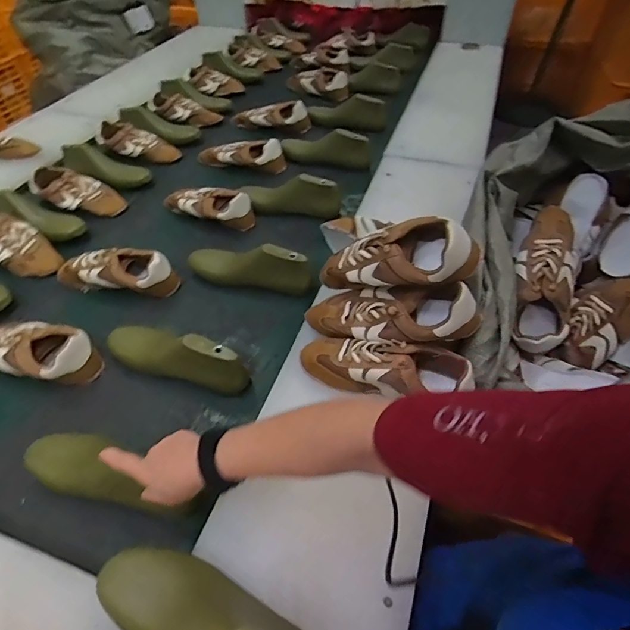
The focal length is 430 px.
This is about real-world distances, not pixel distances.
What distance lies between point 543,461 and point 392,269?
34.8 cm

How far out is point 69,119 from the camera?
1.32 m

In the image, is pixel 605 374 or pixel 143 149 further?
pixel 143 149

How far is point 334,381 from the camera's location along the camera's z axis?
60.2cm

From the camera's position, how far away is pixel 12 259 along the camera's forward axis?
0.86 metres

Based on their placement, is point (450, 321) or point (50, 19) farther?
point (50, 19)

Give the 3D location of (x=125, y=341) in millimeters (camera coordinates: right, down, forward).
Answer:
(-301, 42, 678)

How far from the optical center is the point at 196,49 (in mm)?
1612

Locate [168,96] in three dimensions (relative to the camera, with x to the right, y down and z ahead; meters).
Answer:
(-0.460, -0.688, 1.344)

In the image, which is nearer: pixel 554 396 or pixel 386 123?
pixel 554 396

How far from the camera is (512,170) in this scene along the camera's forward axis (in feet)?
2.39

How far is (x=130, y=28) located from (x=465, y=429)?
81.68 inches

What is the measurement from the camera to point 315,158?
1.14 metres

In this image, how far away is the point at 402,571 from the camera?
17.13 inches

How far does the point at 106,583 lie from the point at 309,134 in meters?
1.25

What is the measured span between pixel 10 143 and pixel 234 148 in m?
0.57

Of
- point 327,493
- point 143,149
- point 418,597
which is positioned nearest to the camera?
point 418,597

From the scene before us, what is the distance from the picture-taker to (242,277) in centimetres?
79.5

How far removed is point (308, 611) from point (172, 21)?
2.45 m

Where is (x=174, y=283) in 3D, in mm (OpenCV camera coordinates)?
(-280, -64, 853)

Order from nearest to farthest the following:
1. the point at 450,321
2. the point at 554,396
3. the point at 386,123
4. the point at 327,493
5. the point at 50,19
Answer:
the point at 554,396 < the point at 327,493 < the point at 450,321 < the point at 386,123 < the point at 50,19

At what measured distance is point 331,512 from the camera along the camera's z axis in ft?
1.58

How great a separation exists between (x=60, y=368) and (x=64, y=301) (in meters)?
0.23
